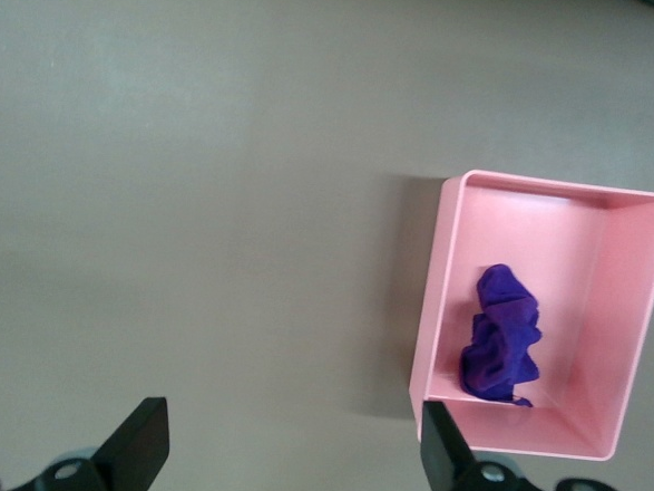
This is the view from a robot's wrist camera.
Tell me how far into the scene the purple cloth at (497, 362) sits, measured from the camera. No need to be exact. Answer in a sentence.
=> The distance from the camera to the purple cloth is 51 cm.
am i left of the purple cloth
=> yes
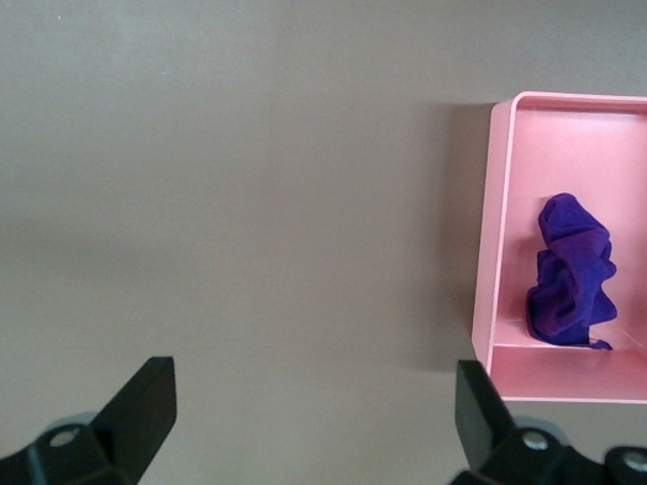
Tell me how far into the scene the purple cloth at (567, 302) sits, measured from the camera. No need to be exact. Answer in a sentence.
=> The distance from the camera to the purple cloth is 51 cm.
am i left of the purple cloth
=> yes
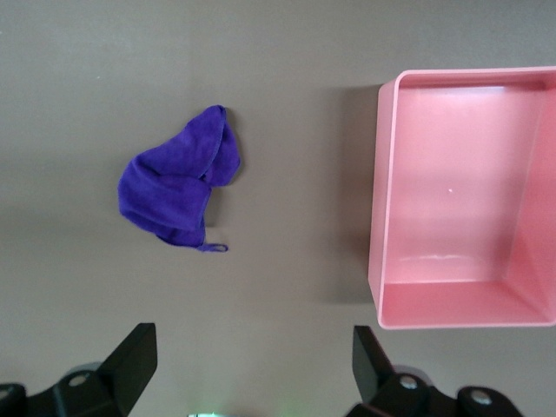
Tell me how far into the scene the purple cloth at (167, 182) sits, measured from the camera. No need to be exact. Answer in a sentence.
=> The distance from the camera to the purple cloth is 43 cm.
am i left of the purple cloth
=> no
